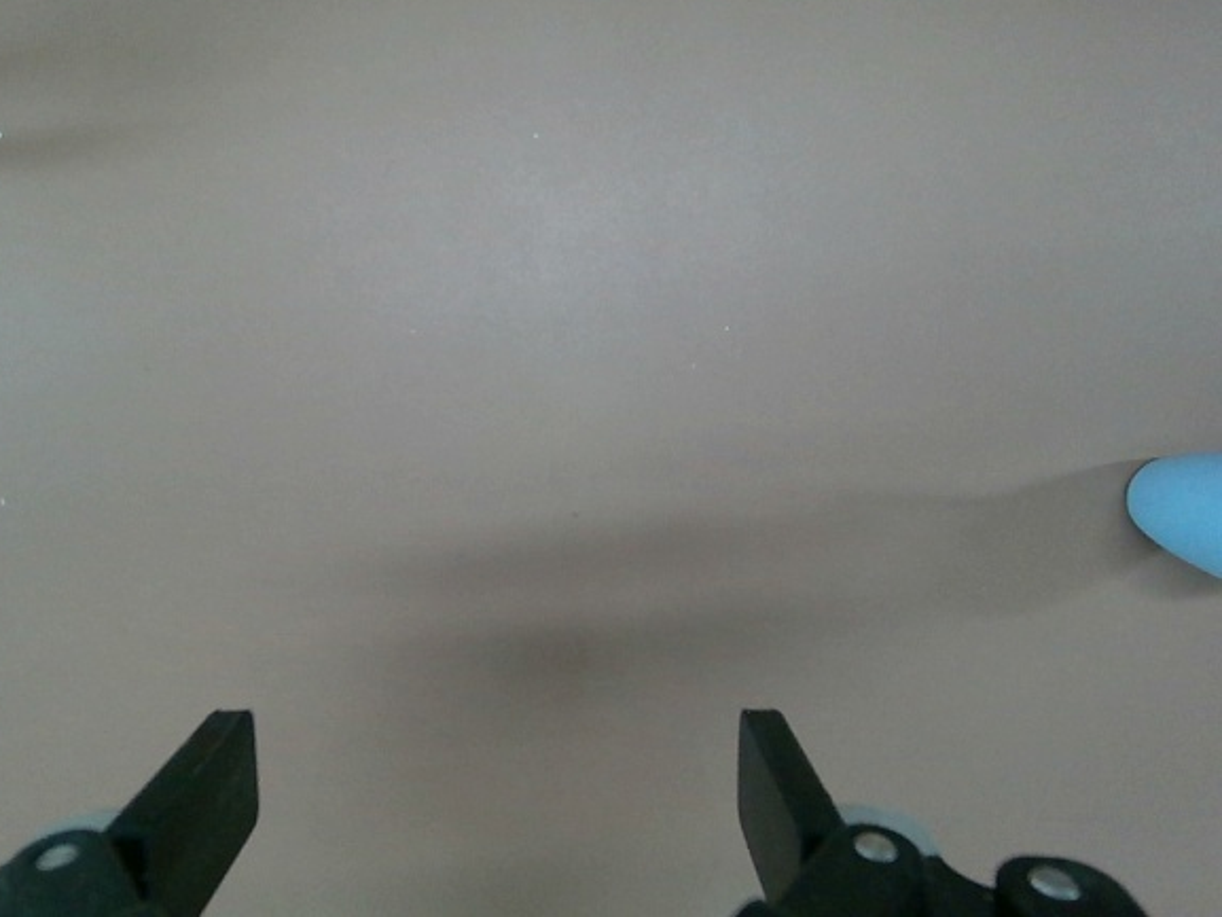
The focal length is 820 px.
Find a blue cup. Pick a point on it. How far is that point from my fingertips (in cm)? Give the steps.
Where the fingertips would meet: at (499, 728), depth: about 16.4 cm
Blue cup: at (1180, 513), depth: about 46.5 cm
Forward = object depth - fingertip depth = 46.5 - 16.4 = 30.1 cm
Right of the fingertips: about 37.1 cm
Down from the fingertips: about -0.7 cm
Total distance = sqrt(forward^2 + right^2 + down^2) = sqrt(30.1^2 + 37.1^2 + (-0.7)^2) = 47.8 cm
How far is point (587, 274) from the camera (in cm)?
52.4
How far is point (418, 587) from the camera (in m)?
0.552
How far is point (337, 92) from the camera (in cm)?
52.2
